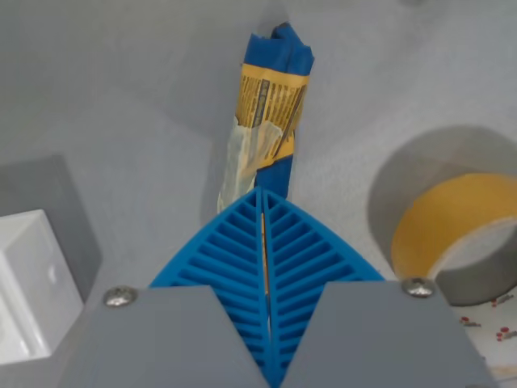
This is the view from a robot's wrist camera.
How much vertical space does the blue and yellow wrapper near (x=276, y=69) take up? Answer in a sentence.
I'd say 3.6 cm.
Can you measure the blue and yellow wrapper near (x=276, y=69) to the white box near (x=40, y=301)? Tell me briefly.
~16.1 cm
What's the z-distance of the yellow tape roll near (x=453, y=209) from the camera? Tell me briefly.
Roughly 23.1 cm from the viewpoint.
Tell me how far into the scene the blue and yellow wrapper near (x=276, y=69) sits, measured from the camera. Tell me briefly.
Estimated at 19.7 cm.
